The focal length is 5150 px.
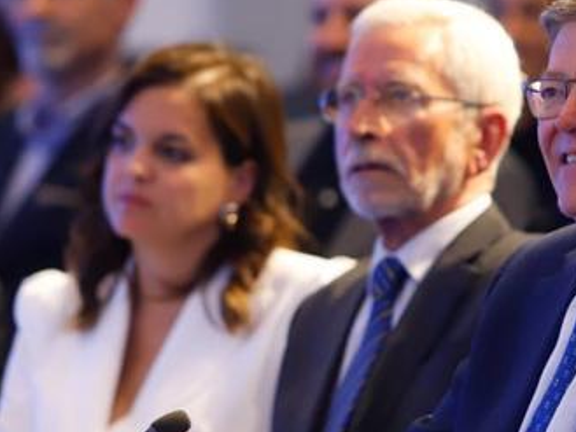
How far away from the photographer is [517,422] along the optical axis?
6736 millimetres

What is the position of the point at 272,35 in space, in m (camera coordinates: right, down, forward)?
(-0.06, -0.68, 19.39)

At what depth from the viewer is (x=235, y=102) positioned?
9337 mm

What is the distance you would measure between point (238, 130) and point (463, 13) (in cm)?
70

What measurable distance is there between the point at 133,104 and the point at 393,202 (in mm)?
992

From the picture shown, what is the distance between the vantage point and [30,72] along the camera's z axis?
14031 millimetres

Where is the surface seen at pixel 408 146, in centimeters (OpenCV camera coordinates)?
(20, -12, 851)

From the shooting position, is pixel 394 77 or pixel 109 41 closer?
pixel 394 77

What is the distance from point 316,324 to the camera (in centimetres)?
872

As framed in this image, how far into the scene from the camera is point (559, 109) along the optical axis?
6.65 m

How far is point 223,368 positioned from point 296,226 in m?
0.52

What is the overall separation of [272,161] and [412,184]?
94cm

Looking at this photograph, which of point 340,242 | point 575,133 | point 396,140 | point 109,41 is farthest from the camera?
point 109,41

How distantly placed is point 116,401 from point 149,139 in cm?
48

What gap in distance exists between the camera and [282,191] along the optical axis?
31.0 ft

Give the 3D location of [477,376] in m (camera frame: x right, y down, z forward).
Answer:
(0.25, 0.22, 6.94)

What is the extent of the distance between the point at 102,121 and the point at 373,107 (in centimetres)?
101

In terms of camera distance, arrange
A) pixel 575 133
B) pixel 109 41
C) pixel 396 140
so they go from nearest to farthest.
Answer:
pixel 575 133 < pixel 396 140 < pixel 109 41

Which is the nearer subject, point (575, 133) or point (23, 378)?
point (575, 133)

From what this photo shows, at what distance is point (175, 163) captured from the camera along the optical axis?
9.23 m

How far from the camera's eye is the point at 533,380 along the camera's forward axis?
677cm

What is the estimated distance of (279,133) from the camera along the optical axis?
9.46m

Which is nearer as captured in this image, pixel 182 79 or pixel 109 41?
pixel 182 79
